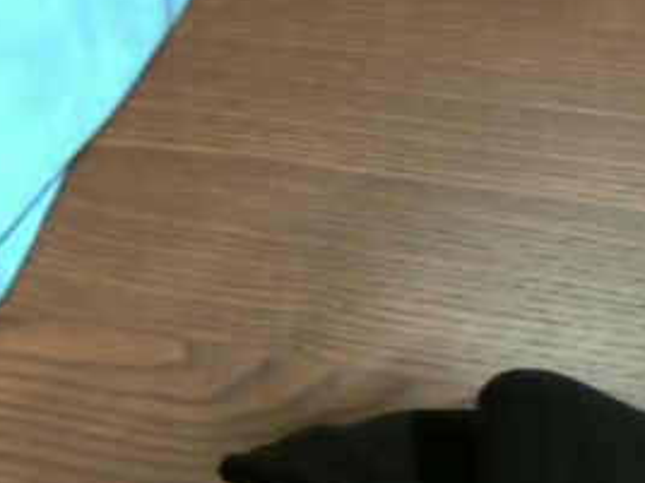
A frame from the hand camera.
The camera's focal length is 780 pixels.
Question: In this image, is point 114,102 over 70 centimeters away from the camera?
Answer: No.

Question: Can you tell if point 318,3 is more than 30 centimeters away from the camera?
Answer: Yes.

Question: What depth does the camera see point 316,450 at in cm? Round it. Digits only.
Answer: 33

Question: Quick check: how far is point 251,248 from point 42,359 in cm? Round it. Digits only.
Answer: 11

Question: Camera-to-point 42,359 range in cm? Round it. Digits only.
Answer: 36

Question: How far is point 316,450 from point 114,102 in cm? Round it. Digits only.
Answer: 19

